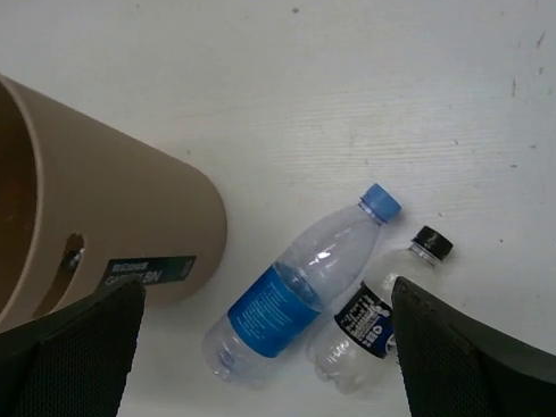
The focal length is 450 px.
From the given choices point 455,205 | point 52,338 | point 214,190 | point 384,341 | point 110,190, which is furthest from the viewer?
point 214,190

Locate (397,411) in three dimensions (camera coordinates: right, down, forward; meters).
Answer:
(0.109, 0.186, 0.392)

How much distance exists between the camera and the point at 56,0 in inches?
24.00

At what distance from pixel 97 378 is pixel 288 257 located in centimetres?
29.5

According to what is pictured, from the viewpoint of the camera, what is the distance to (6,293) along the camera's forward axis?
14.84 inches

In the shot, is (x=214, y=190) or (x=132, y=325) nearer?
(x=132, y=325)

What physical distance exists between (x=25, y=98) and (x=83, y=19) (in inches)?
15.24

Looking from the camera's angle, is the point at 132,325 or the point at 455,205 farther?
the point at 455,205

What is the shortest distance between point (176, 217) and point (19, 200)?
0.16 metres

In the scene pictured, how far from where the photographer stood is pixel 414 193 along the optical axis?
16.12 inches

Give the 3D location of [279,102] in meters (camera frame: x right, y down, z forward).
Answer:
(0.001, -0.109, 0.471)

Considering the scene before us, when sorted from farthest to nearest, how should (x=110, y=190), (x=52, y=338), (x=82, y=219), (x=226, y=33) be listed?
1. (x=226, y=33)
2. (x=110, y=190)
3. (x=82, y=219)
4. (x=52, y=338)

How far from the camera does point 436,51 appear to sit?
418mm

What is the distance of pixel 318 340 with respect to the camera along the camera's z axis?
37.6 centimetres

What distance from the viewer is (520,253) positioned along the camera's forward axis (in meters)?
0.37

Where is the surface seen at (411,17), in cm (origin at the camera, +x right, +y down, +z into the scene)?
(12.7, -18.1, 43.0)

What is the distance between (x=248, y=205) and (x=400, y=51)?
0.21 meters

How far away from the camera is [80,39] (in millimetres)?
586

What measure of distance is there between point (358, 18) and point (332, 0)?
0.118 ft

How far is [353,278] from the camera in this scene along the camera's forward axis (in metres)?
0.40

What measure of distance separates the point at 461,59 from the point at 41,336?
0.42 meters

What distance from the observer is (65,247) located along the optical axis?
264 mm

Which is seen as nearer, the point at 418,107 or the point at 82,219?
the point at 82,219
